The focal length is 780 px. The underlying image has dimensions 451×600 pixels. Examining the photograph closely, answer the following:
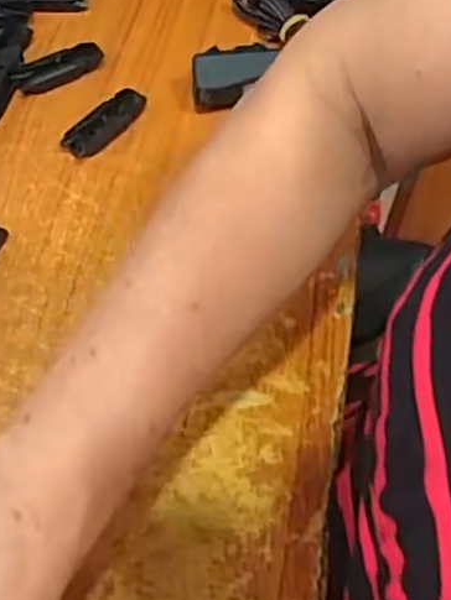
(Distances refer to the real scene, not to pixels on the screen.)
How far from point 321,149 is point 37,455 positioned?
0.541 ft

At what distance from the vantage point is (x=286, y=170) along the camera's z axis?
31.7cm

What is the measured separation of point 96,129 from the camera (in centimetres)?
50.8

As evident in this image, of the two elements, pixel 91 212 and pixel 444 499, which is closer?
pixel 444 499

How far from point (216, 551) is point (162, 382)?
0.11 metres

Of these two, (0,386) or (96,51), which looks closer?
(0,386)

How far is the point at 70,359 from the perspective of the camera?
321mm

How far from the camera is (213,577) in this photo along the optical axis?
375 millimetres

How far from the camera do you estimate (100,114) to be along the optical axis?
51.0 centimetres

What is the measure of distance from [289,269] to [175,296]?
50mm

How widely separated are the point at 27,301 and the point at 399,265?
40.6 centimetres

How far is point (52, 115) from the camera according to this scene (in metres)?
0.52

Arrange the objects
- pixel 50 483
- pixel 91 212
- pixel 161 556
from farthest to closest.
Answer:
pixel 91 212, pixel 161 556, pixel 50 483

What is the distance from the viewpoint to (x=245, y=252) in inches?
12.65

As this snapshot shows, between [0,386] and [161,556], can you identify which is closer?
[161,556]

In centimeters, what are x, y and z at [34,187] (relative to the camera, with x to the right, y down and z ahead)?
(-12.3, -7.2, 48.9)

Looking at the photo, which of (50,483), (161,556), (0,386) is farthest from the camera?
(0,386)

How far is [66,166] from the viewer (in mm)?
500

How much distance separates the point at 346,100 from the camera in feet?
1.03

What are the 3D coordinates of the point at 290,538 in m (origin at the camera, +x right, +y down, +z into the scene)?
(0.028, 0.109, 0.386)

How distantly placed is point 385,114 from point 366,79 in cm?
1.6

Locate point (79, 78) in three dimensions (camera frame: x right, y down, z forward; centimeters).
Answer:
(-10.4, -15.9, 53.8)
